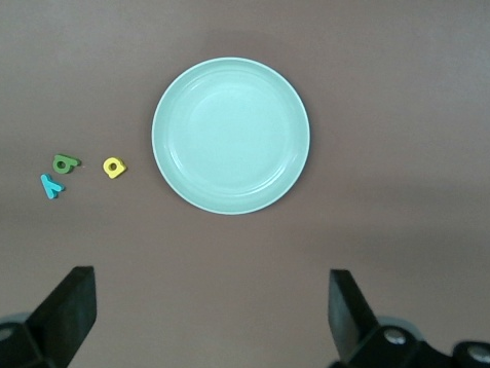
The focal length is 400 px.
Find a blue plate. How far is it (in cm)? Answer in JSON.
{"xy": [231, 126], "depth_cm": 51.5}
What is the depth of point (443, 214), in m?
0.52
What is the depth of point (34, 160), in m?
0.54
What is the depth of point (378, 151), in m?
0.52
